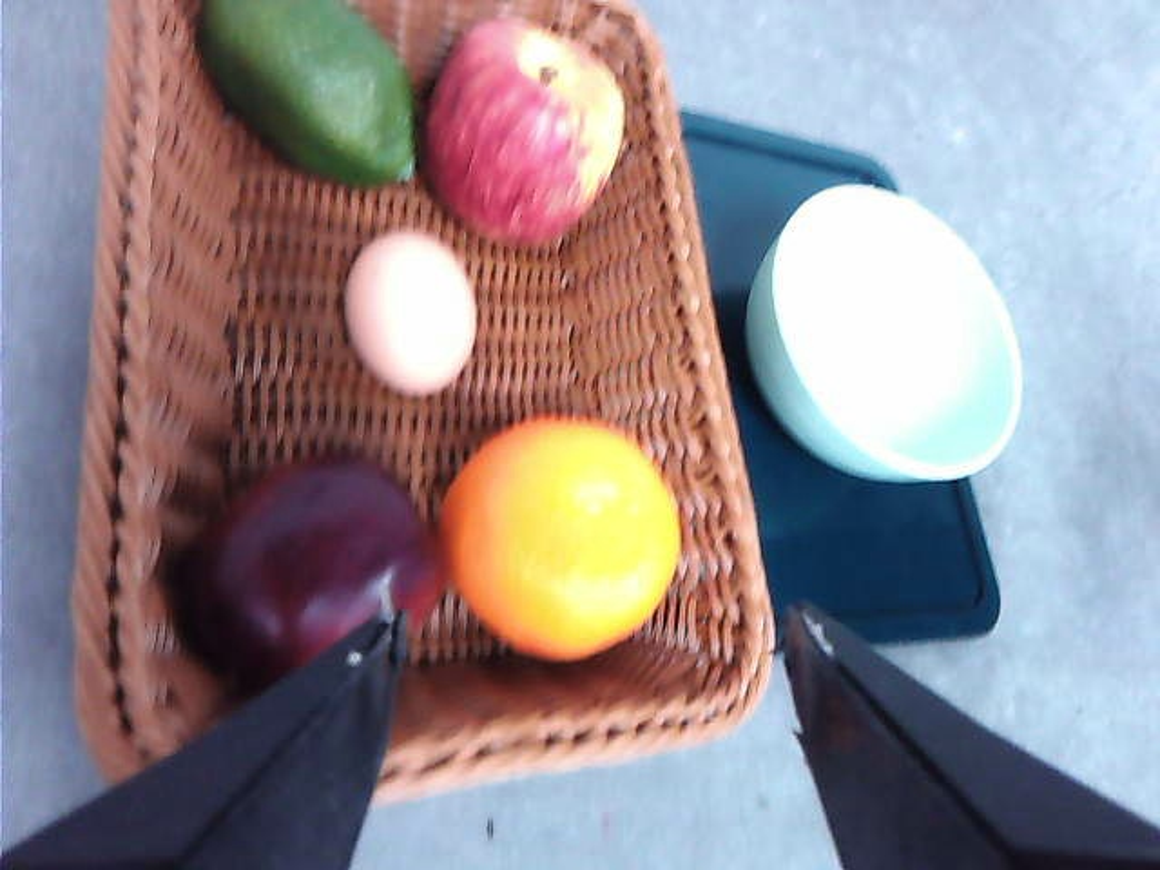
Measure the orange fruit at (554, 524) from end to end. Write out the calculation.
Real size ~ 7.4 cm
Edge pixels: (496, 438), (628, 635)
Size in the image = sqrt((628 - 496)**2 + (635 - 438)**2) = 237 px
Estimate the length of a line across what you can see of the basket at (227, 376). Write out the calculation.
Real size ~ 19.7 cm
Edge pixels: (87, 399), (729, 399)
Size in the image = 729 - 87 = 642 px
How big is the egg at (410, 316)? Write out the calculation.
Real size ~ 5.6 cm
Edge pixels: (410, 232), (410, 394)
Size in the image = 394 - 232 = 162 px
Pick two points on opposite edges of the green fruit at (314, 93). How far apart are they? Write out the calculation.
Real size ~ 6.3 cm
Edge pixels: (222, 93), (410, 93)
Size in the image = 410 - 222 = 188 px
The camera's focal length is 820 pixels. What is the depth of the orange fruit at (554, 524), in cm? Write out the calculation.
Distance = focal length * real size / size in the image = 820 * 7.4 / 237 = 25.6 cm
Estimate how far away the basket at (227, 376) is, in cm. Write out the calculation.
Distance = focal length * real size / size in the image = 820 * 19.7 / 642 = 25.2 cm
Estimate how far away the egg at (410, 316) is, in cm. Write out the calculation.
Distance = focal length * real size / size in the image = 820 * 5.6 / 162 = 28.3 cm
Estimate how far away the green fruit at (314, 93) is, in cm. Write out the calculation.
Distance = focal length * real size / size in the image = 820 * 6.3 / 188 = 27.5 cm
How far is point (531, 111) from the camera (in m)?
0.278
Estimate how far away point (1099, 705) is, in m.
0.431
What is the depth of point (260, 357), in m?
0.280
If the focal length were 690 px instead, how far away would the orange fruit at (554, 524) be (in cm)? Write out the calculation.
Distance = focal length * real size / size in the image = 690 * 7.4 / 237 = 21.5 cm
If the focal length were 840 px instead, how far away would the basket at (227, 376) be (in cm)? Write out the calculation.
Distance = focal length * real size / size in the image = 840 * 19.7 / 642 = 25.8 cm
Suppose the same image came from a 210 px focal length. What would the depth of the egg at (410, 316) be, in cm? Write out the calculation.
Distance = focal length * real size / size in the image = 210 * 5.6 / 162 = 7.3 cm
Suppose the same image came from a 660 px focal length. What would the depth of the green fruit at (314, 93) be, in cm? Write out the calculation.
Distance = focal length * real size / size in the image = 660 * 6.3 / 188 = 22.1 cm
